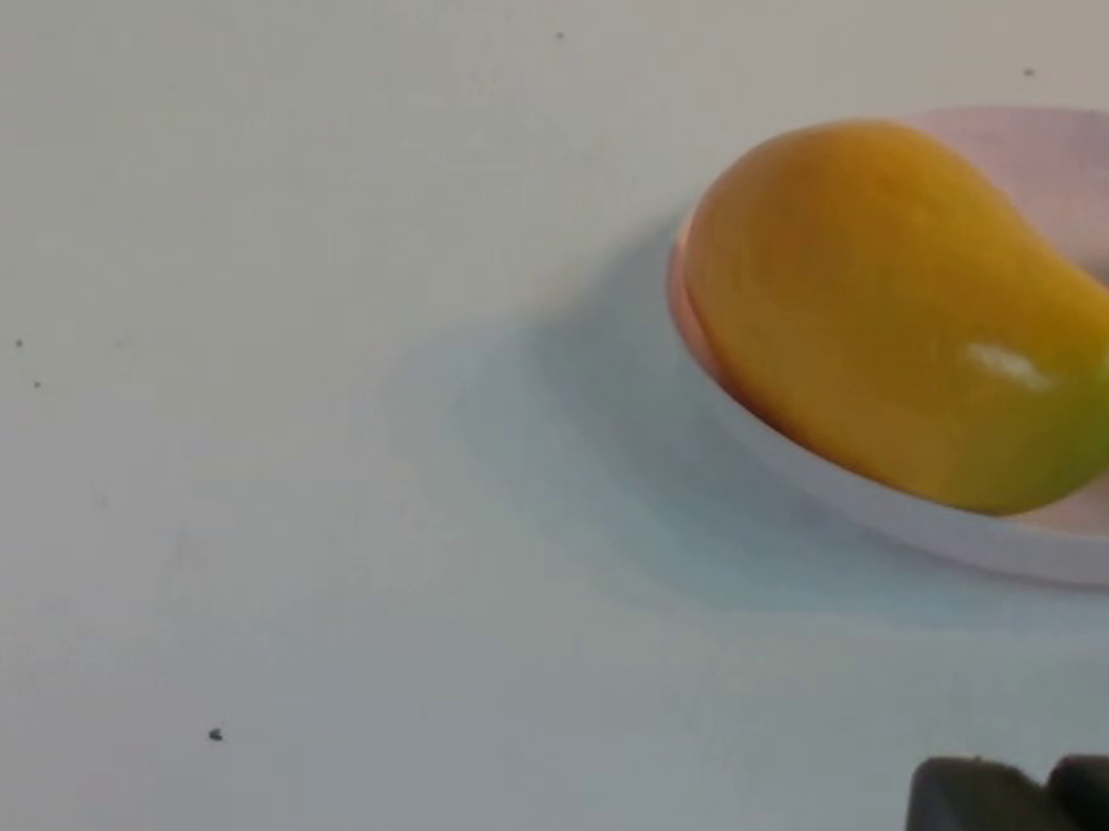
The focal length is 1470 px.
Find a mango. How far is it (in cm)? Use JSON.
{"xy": [885, 308], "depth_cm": 28.6}
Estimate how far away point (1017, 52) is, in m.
0.47
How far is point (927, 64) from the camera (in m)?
0.47
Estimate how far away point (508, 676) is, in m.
0.29
